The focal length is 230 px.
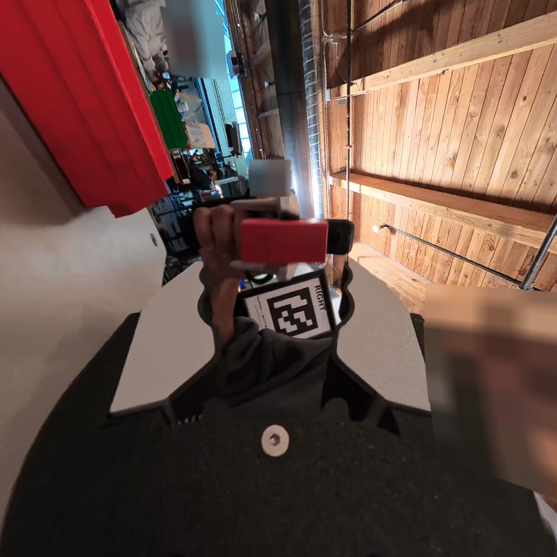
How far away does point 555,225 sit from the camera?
1515 millimetres

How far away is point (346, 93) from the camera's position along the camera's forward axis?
9.666 ft

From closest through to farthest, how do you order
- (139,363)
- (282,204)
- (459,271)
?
1. (139,363)
2. (282,204)
3. (459,271)

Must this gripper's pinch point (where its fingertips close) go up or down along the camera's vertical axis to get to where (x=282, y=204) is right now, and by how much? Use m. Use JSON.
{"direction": "up", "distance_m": 0.044}

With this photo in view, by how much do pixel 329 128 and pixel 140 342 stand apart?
4.742m

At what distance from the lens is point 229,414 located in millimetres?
57

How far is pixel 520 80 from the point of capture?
6.115ft

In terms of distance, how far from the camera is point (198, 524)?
3.9 centimetres

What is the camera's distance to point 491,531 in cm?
4.0

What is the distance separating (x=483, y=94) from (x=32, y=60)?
3.177m

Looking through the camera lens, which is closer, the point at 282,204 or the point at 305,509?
the point at 305,509

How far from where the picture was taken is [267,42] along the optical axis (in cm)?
469.2

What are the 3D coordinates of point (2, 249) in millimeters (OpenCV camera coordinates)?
(-197, -21, 167)

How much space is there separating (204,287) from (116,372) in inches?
1.72

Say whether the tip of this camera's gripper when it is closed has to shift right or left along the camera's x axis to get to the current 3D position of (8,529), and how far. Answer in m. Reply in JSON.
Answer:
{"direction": "left", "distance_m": 0.046}

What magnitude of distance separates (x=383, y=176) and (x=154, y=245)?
3832 millimetres

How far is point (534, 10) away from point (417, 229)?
1.999 m

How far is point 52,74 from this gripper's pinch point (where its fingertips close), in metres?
0.285

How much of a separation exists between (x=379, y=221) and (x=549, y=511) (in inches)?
144.74

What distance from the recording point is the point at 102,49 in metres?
0.219

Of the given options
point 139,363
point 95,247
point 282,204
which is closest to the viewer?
point 139,363

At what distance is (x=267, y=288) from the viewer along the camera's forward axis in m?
0.766

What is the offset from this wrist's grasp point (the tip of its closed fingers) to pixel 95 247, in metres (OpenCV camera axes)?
(-0.228, -0.029, 0.150)

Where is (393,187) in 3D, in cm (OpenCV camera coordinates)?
(155.3, -123.2, 315.5)

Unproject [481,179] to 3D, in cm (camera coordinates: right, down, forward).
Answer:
(203.7, -99.9, 234.9)

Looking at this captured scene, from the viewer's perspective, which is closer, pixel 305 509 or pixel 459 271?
pixel 305 509
